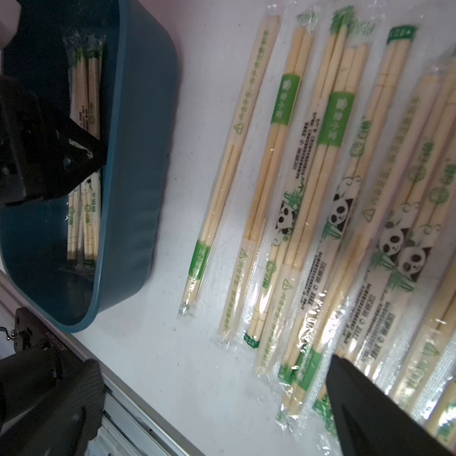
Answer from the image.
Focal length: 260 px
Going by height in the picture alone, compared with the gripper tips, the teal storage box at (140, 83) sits higher.
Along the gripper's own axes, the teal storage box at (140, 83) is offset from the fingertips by 2 inches to the left, 4 inches up and 5 inches forward.
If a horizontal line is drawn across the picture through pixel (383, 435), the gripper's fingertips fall above it.
